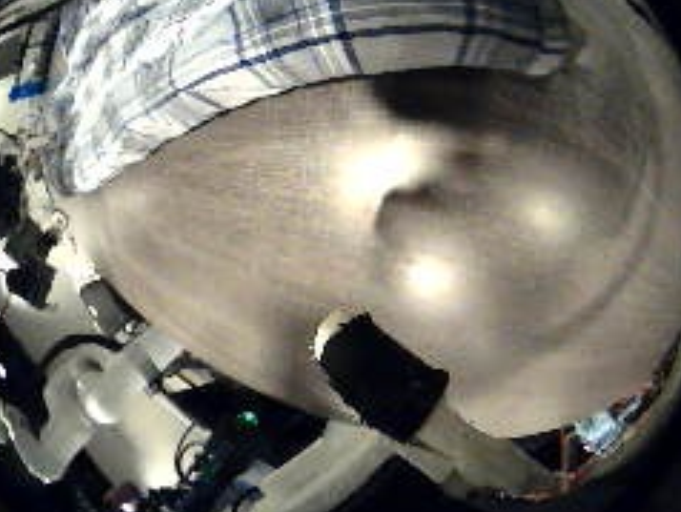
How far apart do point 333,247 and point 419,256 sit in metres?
0.04

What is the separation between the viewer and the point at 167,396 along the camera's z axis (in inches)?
15.07

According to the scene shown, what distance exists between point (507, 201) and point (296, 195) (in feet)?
0.34

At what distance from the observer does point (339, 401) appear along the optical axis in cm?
20.8

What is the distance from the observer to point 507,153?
0.237 ft

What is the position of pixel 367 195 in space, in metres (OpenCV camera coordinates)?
(0.013, -0.028, 0.099)

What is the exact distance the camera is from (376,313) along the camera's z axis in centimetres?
13.2

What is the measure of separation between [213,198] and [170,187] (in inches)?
2.03

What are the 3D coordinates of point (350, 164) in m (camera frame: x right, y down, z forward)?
(0.005, -0.042, 0.094)

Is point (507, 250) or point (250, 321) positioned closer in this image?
point (507, 250)

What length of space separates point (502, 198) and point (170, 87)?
150 mm

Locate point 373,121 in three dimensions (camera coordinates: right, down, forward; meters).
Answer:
(0.015, -0.057, 0.082)

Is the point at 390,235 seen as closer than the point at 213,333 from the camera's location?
Yes

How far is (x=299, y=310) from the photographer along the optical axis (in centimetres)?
15.1

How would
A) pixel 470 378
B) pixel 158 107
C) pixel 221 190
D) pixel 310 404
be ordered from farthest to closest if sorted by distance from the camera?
pixel 310 404 → pixel 470 378 → pixel 221 190 → pixel 158 107

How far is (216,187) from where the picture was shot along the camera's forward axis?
0.12 metres

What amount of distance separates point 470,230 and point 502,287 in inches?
1.59

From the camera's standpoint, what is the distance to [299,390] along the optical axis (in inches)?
8.65

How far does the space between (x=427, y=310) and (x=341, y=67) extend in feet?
0.41

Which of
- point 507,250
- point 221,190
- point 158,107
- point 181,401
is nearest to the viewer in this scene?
point 158,107

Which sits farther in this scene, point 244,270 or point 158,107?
point 244,270

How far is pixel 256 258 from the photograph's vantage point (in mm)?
139

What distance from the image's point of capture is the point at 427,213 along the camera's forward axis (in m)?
0.10
